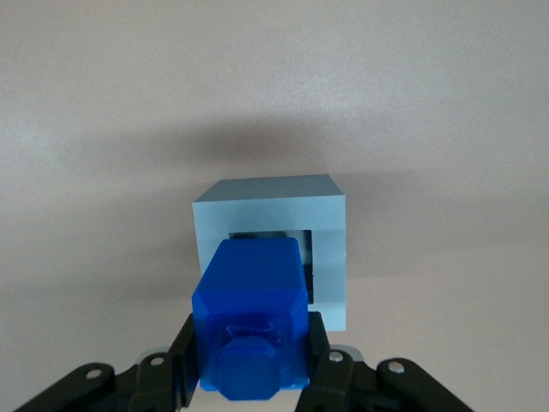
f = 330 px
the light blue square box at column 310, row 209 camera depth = 20 cm
